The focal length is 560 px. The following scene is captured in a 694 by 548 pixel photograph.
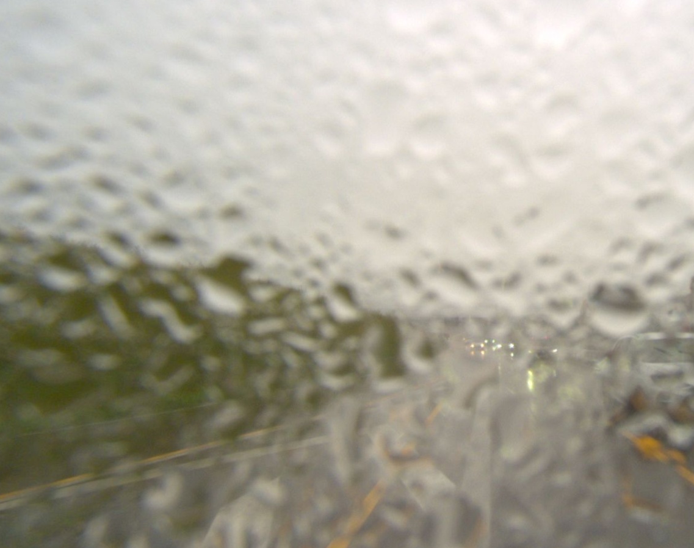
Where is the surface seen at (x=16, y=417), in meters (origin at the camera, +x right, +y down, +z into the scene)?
(-7.00, 3.30, 14.28)

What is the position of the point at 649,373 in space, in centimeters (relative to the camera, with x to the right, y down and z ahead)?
(526, 168, 863)

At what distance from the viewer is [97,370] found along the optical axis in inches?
791

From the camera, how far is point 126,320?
2452 cm

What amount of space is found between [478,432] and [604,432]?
2316mm

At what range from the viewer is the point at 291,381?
2278 cm

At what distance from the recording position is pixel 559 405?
40.4ft

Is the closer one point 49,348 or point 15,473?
point 15,473

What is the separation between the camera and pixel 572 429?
9.17m

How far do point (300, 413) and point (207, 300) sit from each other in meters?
17.9

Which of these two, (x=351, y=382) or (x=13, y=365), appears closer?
(x=13, y=365)

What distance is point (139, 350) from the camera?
74.2 ft

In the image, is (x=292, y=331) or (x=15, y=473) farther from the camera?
(x=292, y=331)

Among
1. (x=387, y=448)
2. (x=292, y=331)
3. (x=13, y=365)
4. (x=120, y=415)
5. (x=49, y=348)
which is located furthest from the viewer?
(x=292, y=331)

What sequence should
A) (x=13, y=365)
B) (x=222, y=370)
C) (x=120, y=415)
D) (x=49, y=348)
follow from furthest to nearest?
1. (x=222, y=370)
2. (x=49, y=348)
3. (x=13, y=365)
4. (x=120, y=415)

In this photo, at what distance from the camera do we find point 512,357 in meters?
42.0

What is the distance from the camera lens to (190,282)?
33.3 meters

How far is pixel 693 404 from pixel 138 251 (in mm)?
29135

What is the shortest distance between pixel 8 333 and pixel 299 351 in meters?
15.6

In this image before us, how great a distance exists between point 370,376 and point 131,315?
1174 centimetres

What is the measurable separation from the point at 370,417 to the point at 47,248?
64.2ft

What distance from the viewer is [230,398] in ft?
61.1

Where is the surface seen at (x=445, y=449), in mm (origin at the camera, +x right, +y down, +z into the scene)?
(1472, 2593, 7931)
